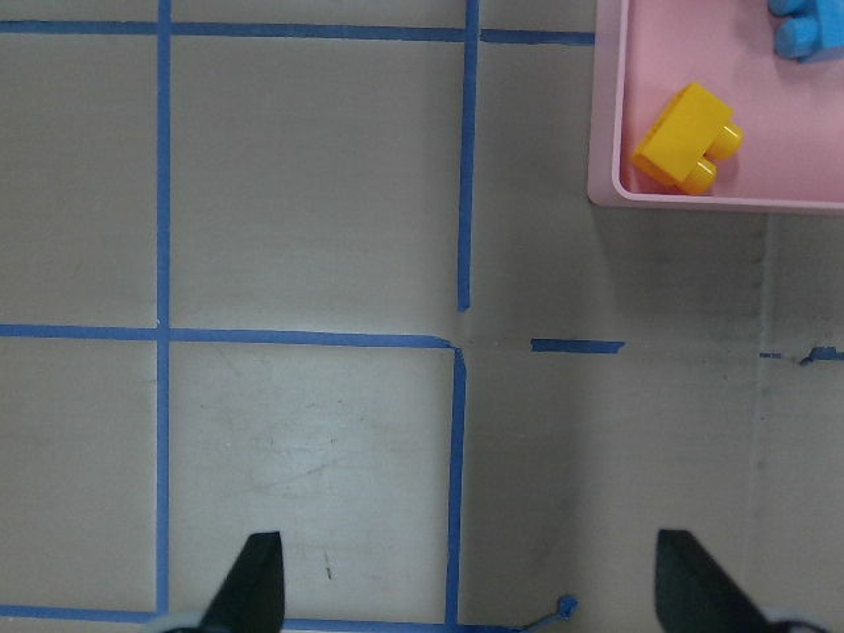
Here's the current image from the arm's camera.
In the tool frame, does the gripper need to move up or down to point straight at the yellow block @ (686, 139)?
Up
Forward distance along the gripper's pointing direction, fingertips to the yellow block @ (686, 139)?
29.8 cm
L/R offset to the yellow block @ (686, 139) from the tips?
Right by 17.7 cm
